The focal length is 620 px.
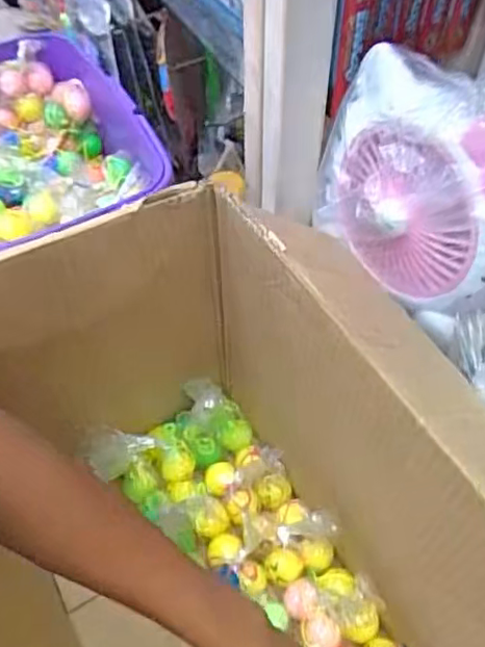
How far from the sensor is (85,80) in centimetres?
86.8

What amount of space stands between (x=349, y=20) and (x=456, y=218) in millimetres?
216

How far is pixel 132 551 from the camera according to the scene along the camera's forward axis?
0.368 metres

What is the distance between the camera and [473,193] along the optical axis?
53.4cm

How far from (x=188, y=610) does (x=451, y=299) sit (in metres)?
0.404

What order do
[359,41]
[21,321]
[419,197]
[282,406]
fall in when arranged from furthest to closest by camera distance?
[282,406]
[359,41]
[419,197]
[21,321]

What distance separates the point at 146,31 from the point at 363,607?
0.973 metres

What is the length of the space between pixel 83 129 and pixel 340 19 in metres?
0.433

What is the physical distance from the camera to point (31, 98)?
898 mm

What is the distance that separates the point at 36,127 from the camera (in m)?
0.896

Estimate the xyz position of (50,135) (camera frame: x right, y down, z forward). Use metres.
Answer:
(-0.270, -0.264, 0.896)

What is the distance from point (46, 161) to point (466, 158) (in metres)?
0.571

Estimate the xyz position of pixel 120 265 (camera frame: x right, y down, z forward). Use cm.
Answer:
(-9.8, -4.6, 50.7)

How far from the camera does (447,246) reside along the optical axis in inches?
23.84

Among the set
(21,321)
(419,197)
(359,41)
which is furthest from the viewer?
(359,41)

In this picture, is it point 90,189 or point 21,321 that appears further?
point 90,189

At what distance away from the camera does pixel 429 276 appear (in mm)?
653

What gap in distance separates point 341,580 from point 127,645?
0.750ft

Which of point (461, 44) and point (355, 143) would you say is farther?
point (461, 44)

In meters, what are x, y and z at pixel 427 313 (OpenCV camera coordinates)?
(0.199, -0.010, 0.666)

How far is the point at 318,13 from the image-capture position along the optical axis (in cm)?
71.0

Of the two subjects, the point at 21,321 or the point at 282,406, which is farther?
the point at 282,406

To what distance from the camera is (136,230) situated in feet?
1.596
